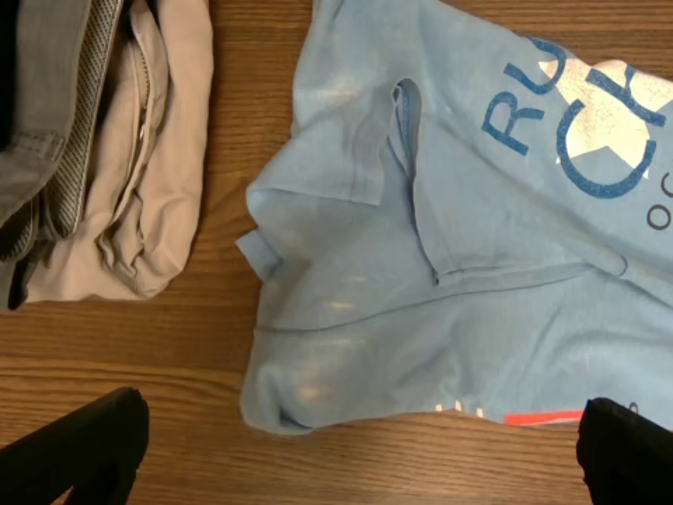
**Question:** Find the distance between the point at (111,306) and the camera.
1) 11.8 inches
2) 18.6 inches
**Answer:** 1)

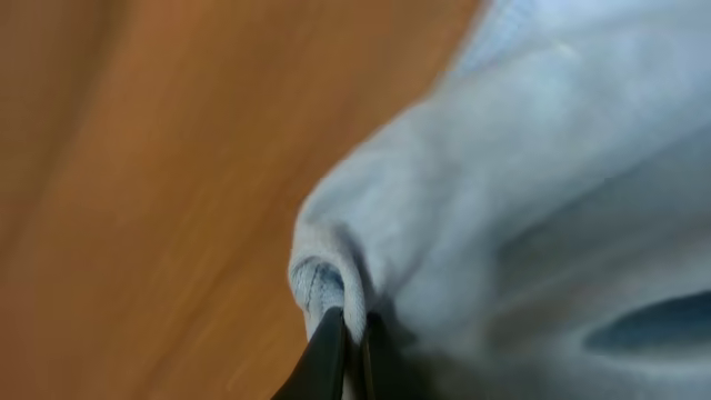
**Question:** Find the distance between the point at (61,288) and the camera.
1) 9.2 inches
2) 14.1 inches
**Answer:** 1)

